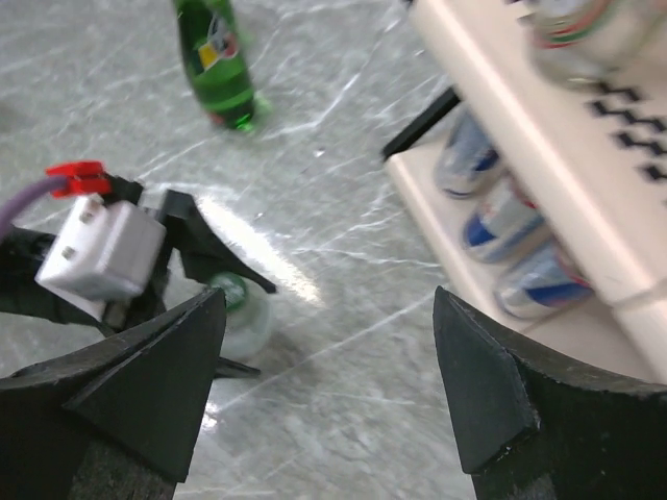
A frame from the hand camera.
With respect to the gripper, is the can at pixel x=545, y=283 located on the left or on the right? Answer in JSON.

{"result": "right"}

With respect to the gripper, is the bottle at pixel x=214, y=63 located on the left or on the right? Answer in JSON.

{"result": "left"}

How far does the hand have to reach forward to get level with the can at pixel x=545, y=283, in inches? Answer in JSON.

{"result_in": 4.0}

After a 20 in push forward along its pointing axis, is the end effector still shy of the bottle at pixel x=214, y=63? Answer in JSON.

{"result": false}

